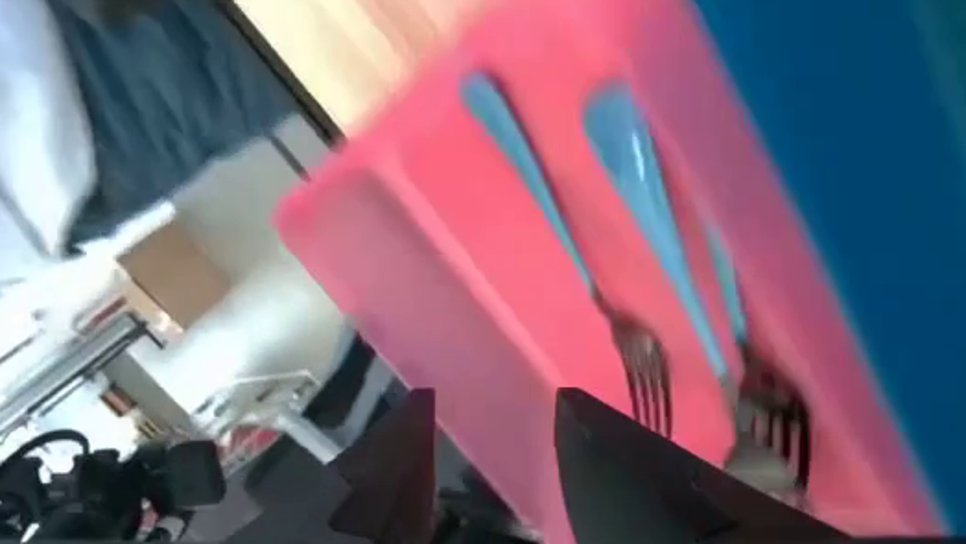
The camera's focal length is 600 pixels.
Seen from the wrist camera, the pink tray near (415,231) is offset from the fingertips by 2.9 centimeters to the left.
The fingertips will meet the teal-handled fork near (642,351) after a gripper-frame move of 7.2 centimeters to the right, 5.0 centimeters down and 14.7 centimeters forward.
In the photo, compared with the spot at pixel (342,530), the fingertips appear higher.
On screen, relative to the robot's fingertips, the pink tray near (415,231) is higher.
